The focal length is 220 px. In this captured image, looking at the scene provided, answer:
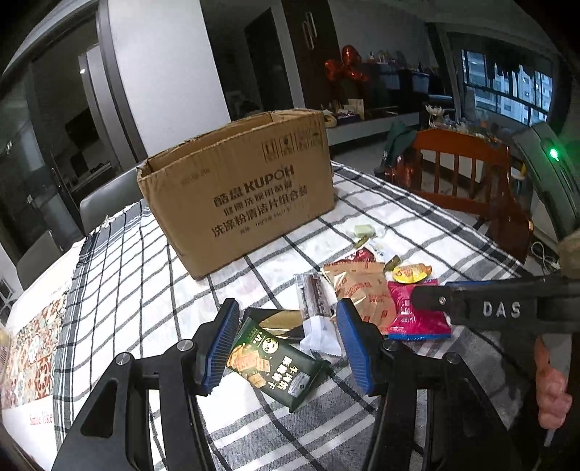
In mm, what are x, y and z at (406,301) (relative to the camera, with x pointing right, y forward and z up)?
(104, 170, -48)

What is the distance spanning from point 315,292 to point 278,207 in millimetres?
125

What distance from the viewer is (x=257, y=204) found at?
26.3cm

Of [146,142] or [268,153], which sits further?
[146,142]

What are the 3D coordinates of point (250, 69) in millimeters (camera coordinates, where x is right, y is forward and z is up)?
(-580, 2642, 2786)

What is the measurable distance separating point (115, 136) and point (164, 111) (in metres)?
0.419

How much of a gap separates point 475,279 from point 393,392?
0.758 feet

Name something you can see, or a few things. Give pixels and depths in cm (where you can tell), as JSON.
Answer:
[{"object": "dark green cracker packet", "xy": [272, 362], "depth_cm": 16.6}, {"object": "dark bar", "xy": [314, 294], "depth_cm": 20.5}, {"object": "open cardboard box", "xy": [236, 195], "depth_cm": 24.3}, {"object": "patterned mat", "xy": [33, 344]}]

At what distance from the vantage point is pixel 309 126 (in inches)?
9.43

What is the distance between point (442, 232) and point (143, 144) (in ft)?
5.001

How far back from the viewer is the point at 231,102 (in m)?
3.037

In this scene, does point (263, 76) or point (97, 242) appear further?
point (263, 76)

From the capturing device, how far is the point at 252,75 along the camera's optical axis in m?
2.729

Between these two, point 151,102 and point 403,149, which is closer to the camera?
point 403,149

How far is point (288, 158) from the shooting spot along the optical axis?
250 mm

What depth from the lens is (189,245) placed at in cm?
24.2

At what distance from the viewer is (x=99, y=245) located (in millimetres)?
451

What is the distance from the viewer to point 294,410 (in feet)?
0.467
